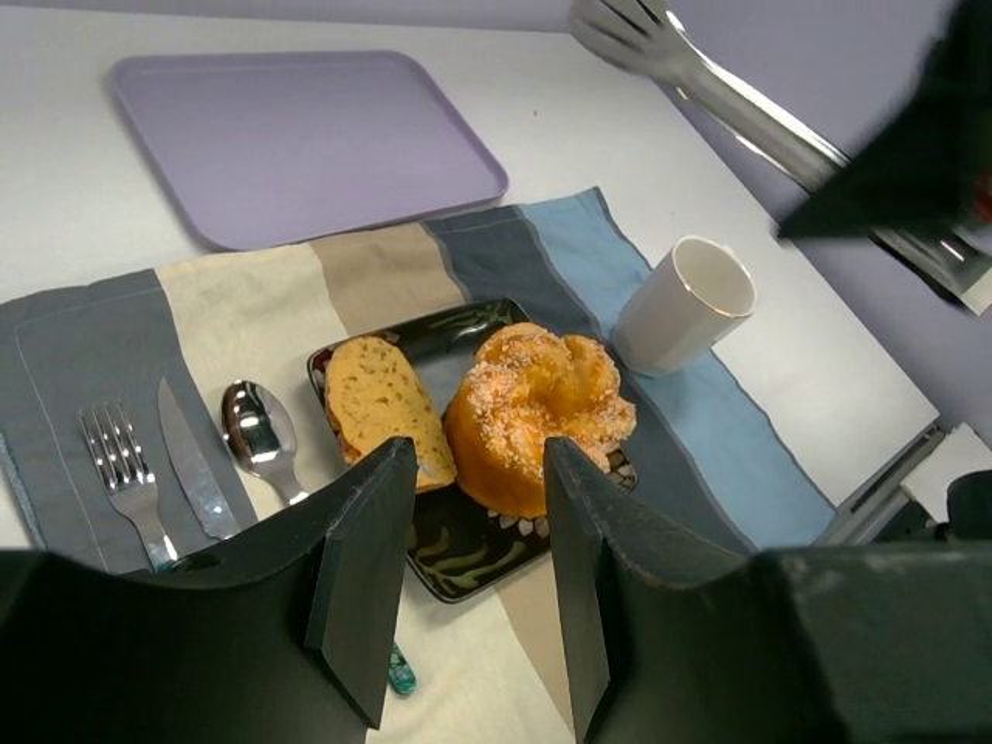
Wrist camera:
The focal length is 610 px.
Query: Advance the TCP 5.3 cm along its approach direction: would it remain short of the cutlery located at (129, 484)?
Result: yes
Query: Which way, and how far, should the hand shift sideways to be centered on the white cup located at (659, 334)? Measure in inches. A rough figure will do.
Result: 5 right
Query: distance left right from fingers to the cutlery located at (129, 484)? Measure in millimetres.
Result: 203 left
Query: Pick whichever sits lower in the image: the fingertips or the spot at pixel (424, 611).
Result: the spot at pixel (424, 611)
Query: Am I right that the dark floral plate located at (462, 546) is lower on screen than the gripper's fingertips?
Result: yes
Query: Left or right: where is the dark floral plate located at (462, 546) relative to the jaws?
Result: left
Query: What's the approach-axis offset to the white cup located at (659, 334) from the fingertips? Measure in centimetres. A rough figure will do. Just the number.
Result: 26
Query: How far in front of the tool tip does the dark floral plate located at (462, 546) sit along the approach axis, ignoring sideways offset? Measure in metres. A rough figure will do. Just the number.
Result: 0.08
